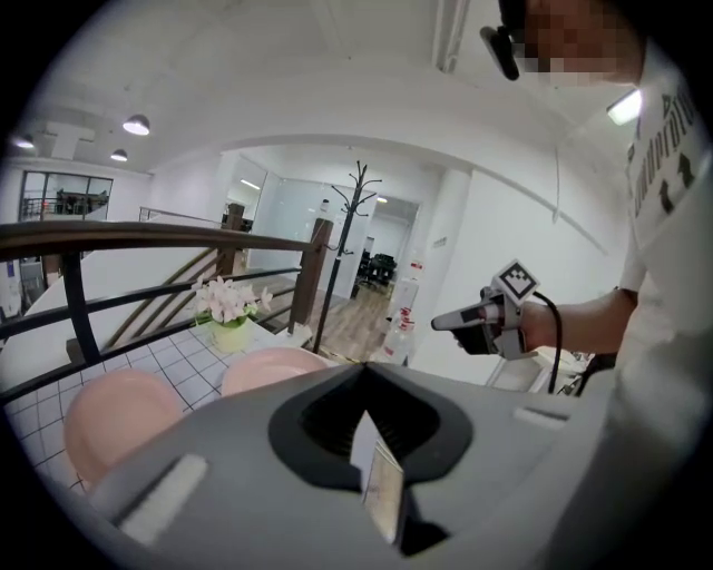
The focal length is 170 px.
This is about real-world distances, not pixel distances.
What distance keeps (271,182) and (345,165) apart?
178.3 cm

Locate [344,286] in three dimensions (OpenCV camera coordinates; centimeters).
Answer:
(-29.7, 9.1, 351.6)

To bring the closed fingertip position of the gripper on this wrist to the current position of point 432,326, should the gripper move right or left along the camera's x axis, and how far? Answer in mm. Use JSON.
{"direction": "right", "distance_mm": 124}

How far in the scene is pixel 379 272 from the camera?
17.250ft

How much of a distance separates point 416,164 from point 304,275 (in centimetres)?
313.5

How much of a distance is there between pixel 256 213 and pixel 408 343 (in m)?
3.913

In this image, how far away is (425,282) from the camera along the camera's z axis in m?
2.112

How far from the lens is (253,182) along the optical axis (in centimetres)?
308.9

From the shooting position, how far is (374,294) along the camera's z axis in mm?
4559

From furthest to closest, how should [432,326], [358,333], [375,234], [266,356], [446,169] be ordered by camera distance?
[375,234]
[446,169]
[358,333]
[266,356]
[432,326]

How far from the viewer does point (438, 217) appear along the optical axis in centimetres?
237.0

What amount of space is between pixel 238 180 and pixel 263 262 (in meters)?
1.939

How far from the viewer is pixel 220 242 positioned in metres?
0.580

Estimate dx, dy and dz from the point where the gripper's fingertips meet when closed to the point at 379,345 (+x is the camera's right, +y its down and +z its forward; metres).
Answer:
(0.253, 0.755, 1.929)

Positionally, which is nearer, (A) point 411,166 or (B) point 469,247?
(B) point 469,247

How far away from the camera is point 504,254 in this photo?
1.228 metres

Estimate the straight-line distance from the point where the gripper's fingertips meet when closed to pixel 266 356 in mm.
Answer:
388

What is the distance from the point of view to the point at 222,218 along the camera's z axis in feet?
8.140

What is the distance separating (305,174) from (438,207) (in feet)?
9.483

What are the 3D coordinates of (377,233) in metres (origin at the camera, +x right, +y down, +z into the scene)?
(0.580, -1.564, 5.158)

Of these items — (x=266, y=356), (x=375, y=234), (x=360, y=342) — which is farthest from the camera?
(x=375, y=234)

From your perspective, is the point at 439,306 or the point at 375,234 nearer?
the point at 439,306

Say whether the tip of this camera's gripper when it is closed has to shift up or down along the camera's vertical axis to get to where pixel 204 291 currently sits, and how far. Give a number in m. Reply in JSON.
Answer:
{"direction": "up", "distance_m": 0.032}

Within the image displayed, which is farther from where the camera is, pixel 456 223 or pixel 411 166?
pixel 411 166

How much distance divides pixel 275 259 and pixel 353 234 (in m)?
1.921

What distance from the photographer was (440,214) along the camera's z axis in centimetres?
224.3

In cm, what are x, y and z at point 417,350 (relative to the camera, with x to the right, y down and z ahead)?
(56.9, 66.3, 151.6)
